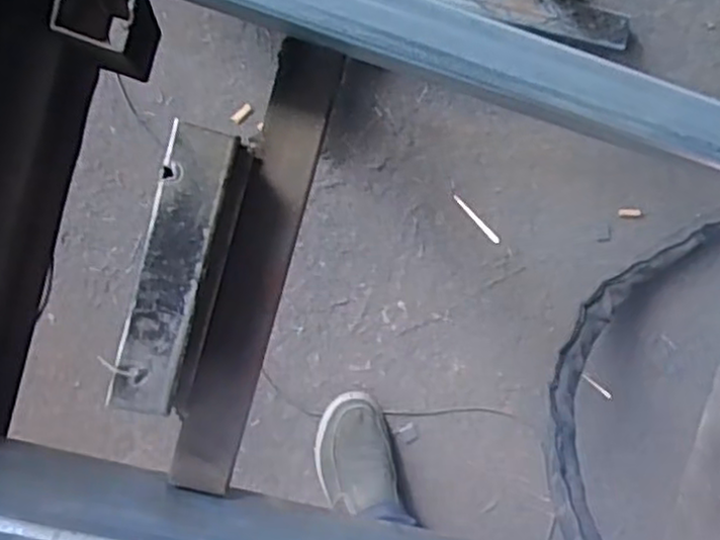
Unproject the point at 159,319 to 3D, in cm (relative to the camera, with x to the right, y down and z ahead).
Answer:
(-5.6, 1.4, 20.9)

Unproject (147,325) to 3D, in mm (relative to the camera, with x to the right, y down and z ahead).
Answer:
(-60, 15, 208)

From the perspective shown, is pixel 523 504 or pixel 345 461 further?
pixel 523 504

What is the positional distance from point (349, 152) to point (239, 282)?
84.9 cm

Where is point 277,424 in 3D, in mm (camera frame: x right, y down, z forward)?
(-121, 225, 1091)

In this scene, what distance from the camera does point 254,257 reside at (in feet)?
0.765

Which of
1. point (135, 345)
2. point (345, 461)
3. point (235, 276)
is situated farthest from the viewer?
point (345, 461)

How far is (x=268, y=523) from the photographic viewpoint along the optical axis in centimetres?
23.7

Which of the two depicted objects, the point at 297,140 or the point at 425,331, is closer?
the point at 297,140

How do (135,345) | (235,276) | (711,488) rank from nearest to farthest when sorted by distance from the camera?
1. (135,345)
2. (235,276)
3. (711,488)

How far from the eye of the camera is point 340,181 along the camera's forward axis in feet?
3.495

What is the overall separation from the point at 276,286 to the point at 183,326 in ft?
0.126

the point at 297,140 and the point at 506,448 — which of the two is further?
the point at 506,448

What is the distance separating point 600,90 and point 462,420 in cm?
95.2

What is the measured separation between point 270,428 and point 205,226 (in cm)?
92.1

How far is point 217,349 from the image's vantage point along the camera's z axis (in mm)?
233

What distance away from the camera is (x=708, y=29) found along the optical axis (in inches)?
44.52

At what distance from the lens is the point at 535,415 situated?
3.753 feet

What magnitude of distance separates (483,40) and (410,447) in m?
0.965

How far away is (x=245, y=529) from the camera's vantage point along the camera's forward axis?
8.95 inches

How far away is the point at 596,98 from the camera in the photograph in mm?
224

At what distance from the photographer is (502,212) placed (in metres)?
1.119

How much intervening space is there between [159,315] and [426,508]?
3.322 feet
